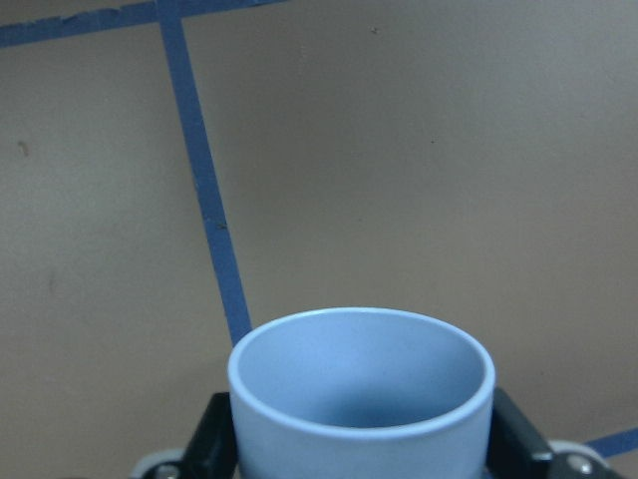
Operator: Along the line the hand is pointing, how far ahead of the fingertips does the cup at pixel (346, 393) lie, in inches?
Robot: Roughly 1.0 in.
